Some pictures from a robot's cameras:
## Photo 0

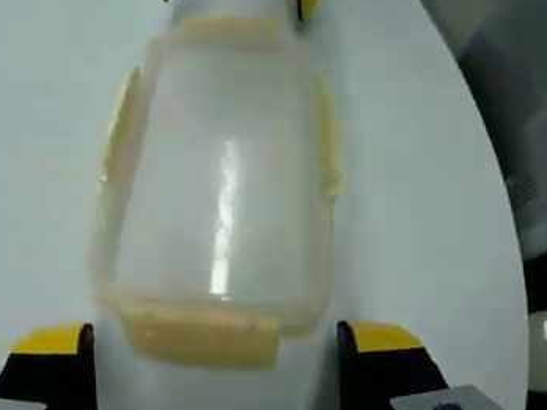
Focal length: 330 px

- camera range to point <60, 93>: 176 mm
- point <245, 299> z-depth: 145 mm
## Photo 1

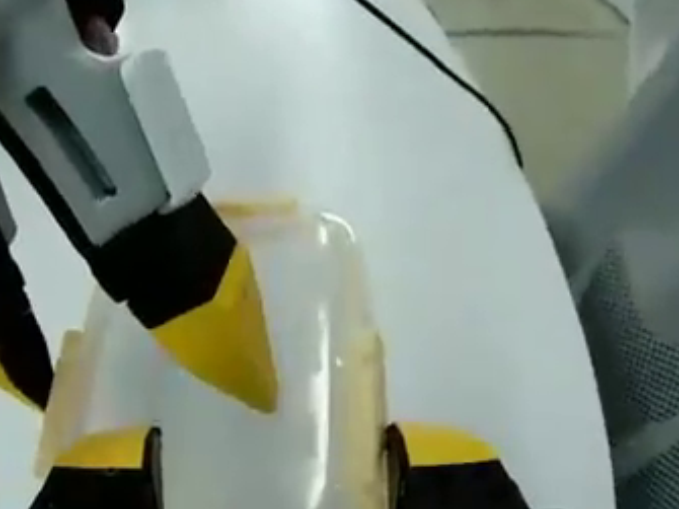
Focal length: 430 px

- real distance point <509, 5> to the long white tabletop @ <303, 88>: 2264 mm
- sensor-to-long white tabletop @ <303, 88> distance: 333 mm
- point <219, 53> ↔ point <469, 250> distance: 308 mm
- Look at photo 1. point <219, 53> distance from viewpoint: 382 mm
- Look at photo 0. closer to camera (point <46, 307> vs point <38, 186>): point <46, 307>
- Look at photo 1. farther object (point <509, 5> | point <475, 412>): point <509, 5>
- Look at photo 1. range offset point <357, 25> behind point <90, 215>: 314 mm
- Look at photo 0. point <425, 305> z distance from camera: 154 mm
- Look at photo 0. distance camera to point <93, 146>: 165 mm
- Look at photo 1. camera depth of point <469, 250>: 238 mm
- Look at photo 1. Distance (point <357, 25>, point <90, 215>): 391 mm
